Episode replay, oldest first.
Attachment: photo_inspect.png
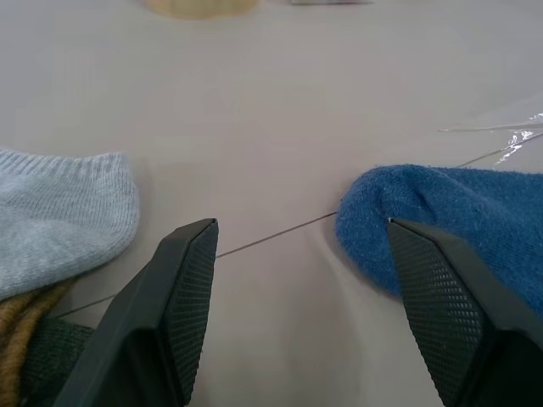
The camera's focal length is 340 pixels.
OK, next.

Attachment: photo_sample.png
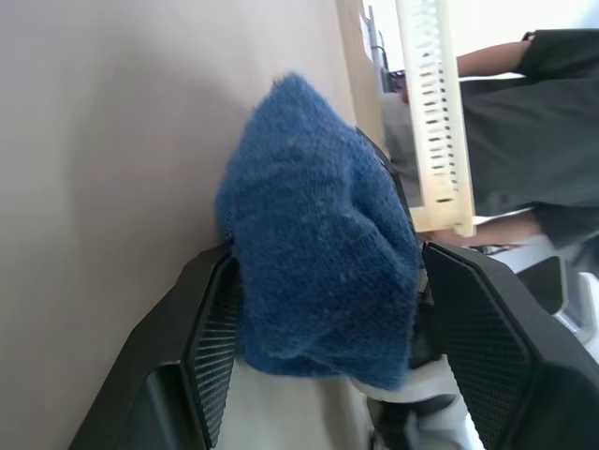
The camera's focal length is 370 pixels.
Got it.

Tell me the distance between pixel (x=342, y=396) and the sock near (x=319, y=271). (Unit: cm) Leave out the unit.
12.0
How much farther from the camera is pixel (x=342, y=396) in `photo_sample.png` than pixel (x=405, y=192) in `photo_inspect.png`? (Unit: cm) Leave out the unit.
2.4
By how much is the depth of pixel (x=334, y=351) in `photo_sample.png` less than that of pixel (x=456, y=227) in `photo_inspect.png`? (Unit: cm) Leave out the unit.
5.3
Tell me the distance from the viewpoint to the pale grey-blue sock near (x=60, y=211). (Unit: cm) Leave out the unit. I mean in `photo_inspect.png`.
12.3
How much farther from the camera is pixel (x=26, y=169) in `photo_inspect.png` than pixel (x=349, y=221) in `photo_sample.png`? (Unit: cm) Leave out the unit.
6.1
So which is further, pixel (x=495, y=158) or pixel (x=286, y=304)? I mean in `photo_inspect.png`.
pixel (x=495, y=158)
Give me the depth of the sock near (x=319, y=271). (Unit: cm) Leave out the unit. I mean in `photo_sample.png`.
7.9
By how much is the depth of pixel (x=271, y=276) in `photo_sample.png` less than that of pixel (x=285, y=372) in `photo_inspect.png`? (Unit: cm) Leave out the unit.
2.1
